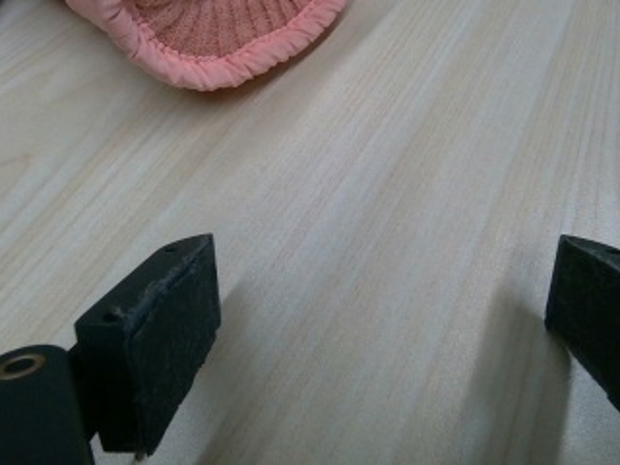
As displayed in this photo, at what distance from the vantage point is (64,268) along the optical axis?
117 millimetres

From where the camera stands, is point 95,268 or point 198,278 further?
point 95,268

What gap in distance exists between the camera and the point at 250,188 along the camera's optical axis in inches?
4.91

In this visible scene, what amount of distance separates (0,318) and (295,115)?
9.7 cm

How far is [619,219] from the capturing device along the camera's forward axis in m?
0.111

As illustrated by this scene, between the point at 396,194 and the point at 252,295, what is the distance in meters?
0.049

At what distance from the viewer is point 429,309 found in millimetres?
104

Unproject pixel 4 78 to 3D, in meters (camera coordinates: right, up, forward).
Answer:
(-0.104, 0.053, 0.152)

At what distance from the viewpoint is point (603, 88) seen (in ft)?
0.439

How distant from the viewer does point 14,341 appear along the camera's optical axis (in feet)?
0.357

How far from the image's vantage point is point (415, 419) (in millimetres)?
93

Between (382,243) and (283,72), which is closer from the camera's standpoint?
(382,243)

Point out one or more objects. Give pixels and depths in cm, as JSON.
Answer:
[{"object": "ribbed pink cuff", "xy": [217, 37], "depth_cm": 13.2}]

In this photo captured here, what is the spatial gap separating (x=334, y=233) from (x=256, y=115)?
0.050m

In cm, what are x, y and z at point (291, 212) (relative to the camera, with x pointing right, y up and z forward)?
(-0.5, 0.6, 12.0)

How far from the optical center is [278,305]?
108 millimetres

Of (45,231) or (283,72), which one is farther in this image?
(283,72)

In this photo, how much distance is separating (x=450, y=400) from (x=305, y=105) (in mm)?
98
